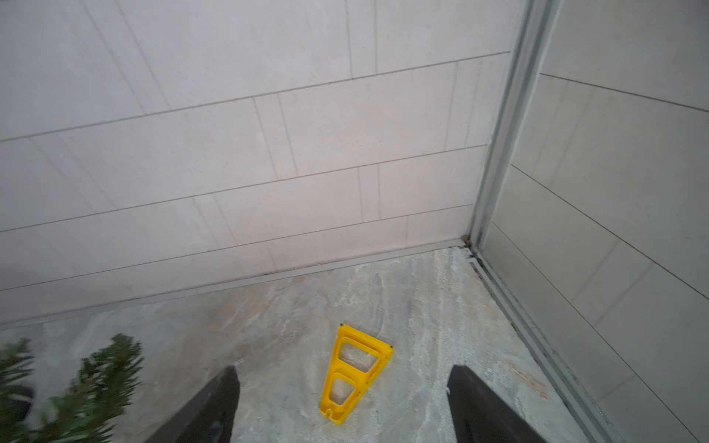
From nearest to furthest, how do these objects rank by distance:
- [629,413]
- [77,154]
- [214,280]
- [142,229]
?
[629,413] < [77,154] < [142,229] < [214,280]

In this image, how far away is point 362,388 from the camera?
354mm

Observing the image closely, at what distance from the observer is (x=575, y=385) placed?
0.346 meters

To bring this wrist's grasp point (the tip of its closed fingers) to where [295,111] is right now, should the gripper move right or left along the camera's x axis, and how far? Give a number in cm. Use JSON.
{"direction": "left", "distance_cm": 7.6}

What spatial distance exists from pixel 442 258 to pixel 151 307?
622mm

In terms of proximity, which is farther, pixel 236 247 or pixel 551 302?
pixel 236 247

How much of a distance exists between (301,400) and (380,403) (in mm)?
115

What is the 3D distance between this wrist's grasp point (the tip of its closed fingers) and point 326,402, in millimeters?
307

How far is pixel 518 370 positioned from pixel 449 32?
457mm

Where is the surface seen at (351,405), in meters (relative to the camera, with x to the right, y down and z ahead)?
(0.011, 0.219, 0.342)

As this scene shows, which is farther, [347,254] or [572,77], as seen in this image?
[347,254]

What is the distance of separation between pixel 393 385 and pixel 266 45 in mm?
475

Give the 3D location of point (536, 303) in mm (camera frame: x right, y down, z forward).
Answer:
(325, 108, 417)

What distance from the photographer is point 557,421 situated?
308 millimetres

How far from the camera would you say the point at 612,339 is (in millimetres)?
302

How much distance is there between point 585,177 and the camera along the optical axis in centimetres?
30.7

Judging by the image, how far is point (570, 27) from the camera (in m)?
0.299

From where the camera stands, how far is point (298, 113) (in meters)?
0.387

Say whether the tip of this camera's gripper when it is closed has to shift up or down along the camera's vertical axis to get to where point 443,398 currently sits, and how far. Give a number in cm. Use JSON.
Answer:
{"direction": "down", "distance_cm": 16.0}

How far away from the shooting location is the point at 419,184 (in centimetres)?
49.4

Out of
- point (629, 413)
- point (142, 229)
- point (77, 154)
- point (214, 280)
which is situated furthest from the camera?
point (214, 280)

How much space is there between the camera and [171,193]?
0.435m

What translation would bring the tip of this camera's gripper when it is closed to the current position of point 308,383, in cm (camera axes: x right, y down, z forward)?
(-5.5, 16.1, 28.6)

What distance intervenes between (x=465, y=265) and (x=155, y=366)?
0.598 m

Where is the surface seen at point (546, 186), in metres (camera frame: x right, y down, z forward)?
(0.302, -0.067, 0.369)

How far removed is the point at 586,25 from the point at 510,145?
0.162 meters

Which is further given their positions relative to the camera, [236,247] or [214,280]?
[214,280]
